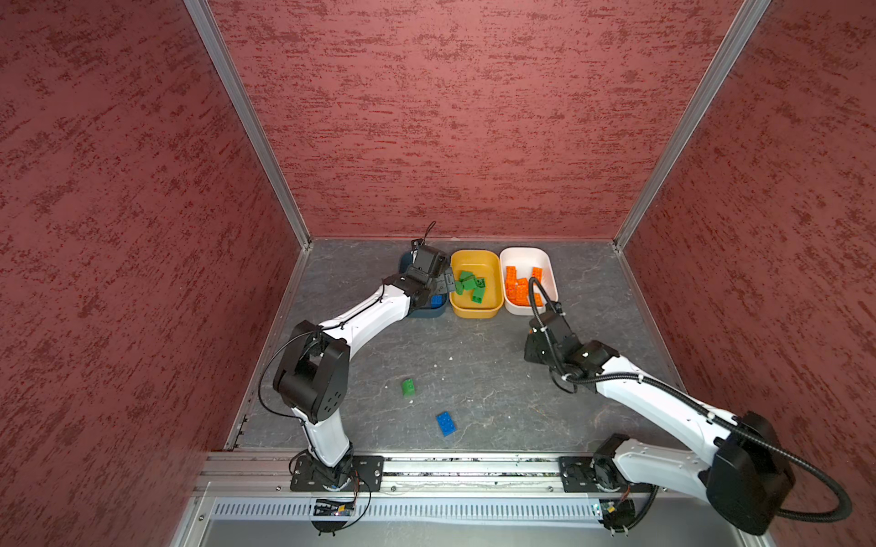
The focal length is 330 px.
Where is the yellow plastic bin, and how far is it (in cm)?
(485, 264), 113.9 cm
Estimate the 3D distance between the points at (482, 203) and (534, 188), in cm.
17.6
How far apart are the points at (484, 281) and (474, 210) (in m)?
0.257
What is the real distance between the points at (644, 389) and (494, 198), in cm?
75.8
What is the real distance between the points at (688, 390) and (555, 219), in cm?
65.6
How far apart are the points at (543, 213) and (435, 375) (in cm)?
67.2
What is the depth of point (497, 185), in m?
1.075
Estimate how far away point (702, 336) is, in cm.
87.1
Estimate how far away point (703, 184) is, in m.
0.872
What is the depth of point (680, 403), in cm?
47.7
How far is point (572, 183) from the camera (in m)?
1.070
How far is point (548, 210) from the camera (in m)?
1.162
